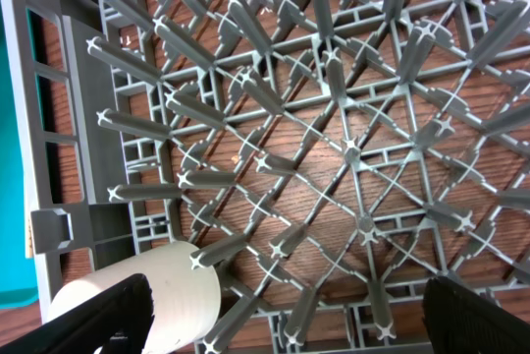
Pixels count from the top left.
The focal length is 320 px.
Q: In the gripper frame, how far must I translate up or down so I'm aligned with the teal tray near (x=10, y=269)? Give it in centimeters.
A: You'd move 16.1 cm down.
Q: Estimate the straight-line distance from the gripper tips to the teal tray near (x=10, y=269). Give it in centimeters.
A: Something like 39.0 cm.
